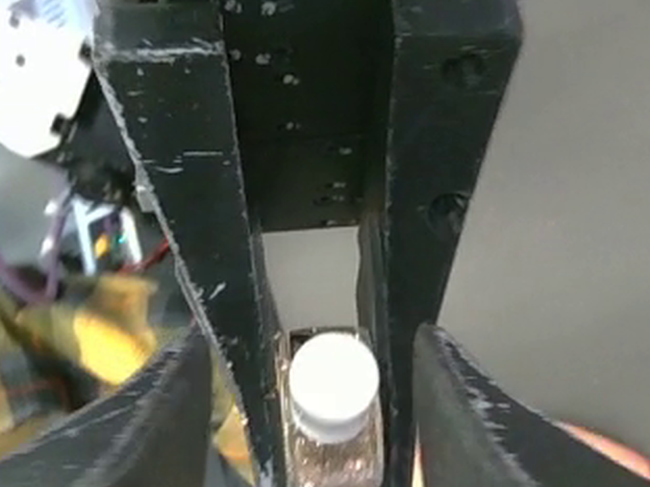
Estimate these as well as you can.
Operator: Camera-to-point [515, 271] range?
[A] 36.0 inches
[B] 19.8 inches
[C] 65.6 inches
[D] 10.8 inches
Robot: B
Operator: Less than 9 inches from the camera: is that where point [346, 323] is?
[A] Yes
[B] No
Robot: B
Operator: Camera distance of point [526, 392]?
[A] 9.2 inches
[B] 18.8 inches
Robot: B
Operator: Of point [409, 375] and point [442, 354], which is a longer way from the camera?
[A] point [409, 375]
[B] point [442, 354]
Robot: A
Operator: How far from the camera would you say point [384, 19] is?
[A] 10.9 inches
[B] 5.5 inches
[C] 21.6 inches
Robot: B
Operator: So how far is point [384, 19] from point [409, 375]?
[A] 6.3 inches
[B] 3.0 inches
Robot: B
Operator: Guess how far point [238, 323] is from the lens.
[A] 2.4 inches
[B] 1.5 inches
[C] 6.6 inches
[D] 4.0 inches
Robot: C
